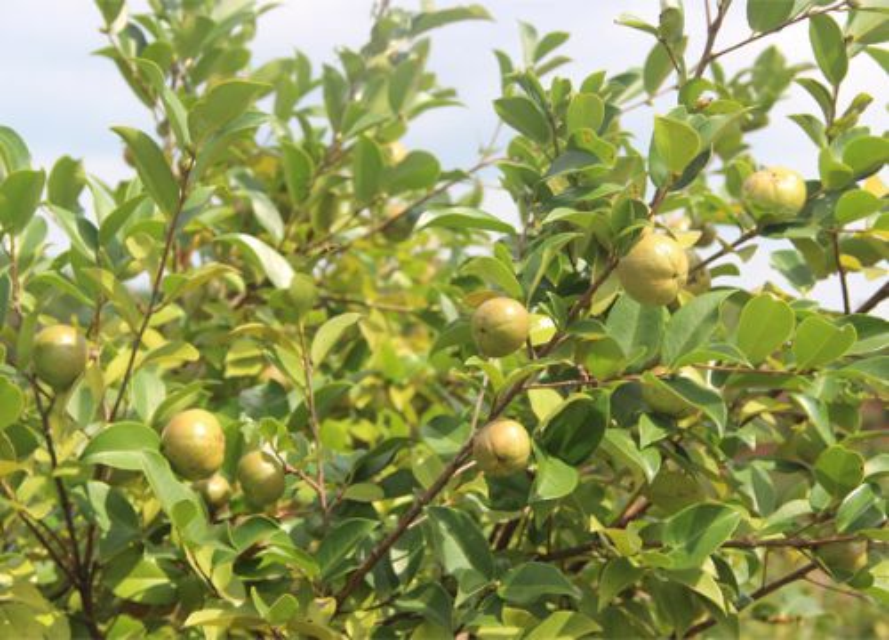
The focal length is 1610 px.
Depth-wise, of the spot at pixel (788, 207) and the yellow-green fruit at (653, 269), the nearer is the yellow-green fruit at (653, 269).
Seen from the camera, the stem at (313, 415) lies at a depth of 35.1 inches.
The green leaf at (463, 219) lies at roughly 34.5 inches from the camera.
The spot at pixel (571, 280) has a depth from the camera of 34.2 inches.
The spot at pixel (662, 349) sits 32.5 inches from the camera.
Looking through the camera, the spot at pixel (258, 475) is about 34.8 inches away.
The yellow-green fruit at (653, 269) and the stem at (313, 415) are 8.8 inches apart.
